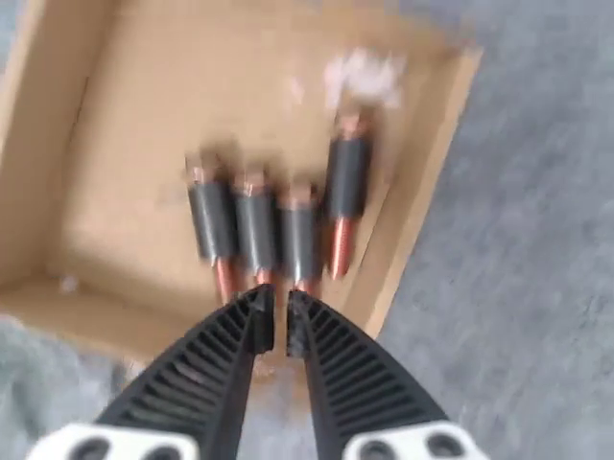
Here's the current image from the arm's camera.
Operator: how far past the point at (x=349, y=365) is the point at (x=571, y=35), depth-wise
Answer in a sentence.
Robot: Subtracting the depth of the point at (x=349, y=365) from that of the point at (x=571, y=35) gives 9.4 centimetres.
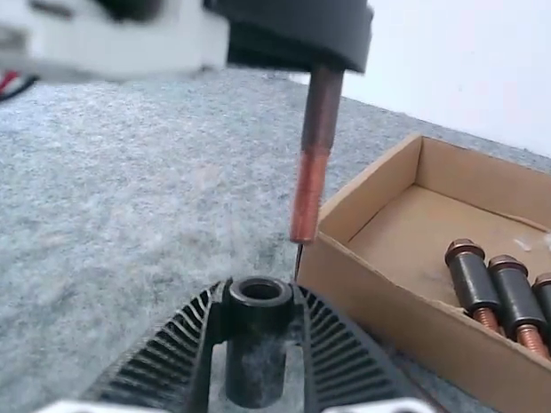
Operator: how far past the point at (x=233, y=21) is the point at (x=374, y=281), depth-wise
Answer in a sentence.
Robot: Subtracting the depth of the point at (x=233, y=21) from that of the point at (x=374, y=281) gives 10.1 centimetres.
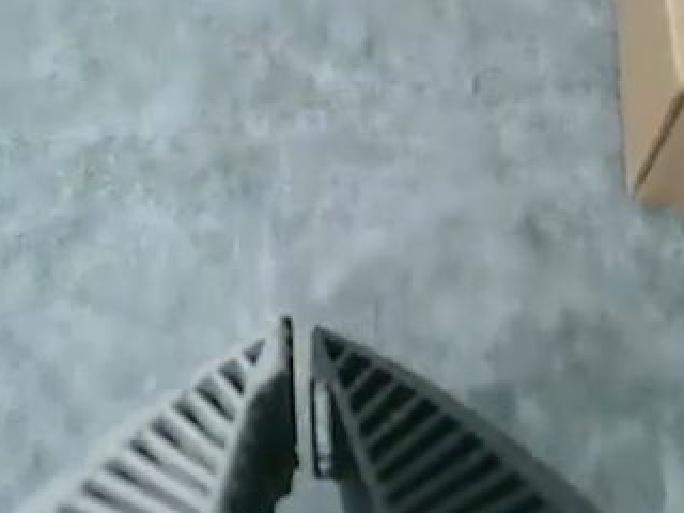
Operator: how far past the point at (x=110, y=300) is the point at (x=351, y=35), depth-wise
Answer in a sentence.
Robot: Subtracting the depth of the point at (x=110, y=300) from that of the point at (x=351, y=35) gives 3.5 centimetres.
